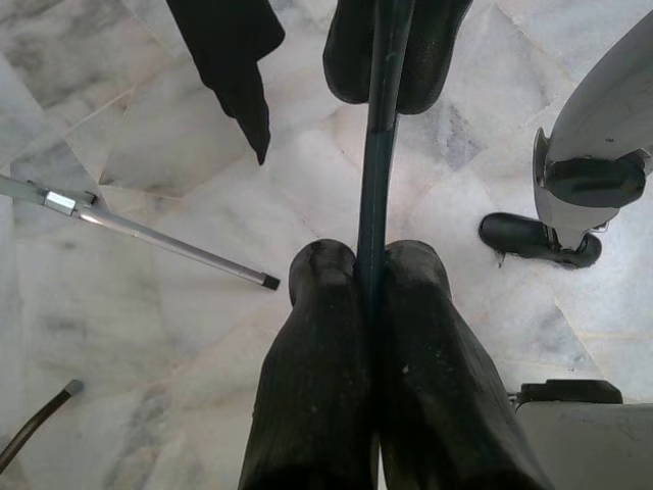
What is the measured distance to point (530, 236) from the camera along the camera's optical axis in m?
0.662

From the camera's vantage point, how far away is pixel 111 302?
80.8 centimetres

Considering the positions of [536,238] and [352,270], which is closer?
[352,270]

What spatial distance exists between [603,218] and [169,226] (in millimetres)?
722

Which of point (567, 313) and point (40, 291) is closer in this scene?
point (567, 313)

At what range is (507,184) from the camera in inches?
28.30

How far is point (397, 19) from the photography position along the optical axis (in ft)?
0.281

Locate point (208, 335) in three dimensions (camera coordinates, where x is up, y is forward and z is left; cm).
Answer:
(-15.8, 75.5, 21.7)

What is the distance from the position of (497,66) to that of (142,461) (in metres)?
0.979

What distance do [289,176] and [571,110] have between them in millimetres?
539

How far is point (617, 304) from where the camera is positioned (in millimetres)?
647

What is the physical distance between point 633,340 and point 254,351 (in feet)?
2.021

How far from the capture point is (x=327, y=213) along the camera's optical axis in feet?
2.507

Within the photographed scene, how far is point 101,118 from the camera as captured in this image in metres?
0.900

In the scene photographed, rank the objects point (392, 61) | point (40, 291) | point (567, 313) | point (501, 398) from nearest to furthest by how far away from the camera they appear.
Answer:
point (501, 398), point (392, 61), point (567, 313), point (40, 291)

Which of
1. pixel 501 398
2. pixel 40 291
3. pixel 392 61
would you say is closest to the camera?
pixel 501 398

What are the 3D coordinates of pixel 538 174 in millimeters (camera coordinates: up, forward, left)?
(77, 418, -217)

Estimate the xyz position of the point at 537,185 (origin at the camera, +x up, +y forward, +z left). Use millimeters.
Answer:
(68, 433, -224)

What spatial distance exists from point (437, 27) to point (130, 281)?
0.836 metres

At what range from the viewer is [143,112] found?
887mm

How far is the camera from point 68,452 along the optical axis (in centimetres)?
76.2

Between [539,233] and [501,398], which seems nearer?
[501,398]

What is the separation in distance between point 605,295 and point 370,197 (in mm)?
720
